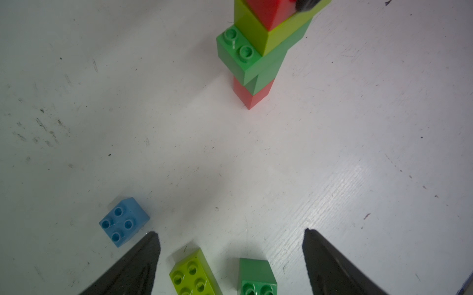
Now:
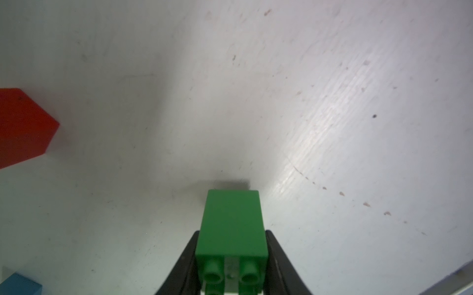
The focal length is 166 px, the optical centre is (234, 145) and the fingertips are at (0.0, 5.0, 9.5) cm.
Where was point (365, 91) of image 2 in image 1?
[430, 121]
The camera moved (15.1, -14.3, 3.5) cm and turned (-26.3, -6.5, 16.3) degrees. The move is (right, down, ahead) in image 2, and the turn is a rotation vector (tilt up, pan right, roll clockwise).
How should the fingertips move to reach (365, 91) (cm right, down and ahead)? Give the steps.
In image 1: (430, 121)
Lens distortion: small
Without the rotation = (430, 121) rotated by (26.3, 6.5, -16.3) degrees = (532, -84)
Parallax in y = -84 - 91 = -175 px
Pixels from centre = -84 - 145 = -229 px
Depth = (focal length * move down - pixels from centre * move ahead) / parallax = (166 * (-14.3) - (-229) * 3.5) / (-175) = (-2373.8 - (-801.5)) / (-175) = -1572.3 / (-175) = 9.0 cm
Right of the camera ≈ 7.1 cm
Down from the camera ≈ -2.7 cm
Offset = (right, down, depth) - fingertips = (7.1, -2.7, 9.0) - (0.0, 5.0, 9.5) = (7.1, -7.7, -0.5) cm
If I closed now, would that point be between the fingertips? no
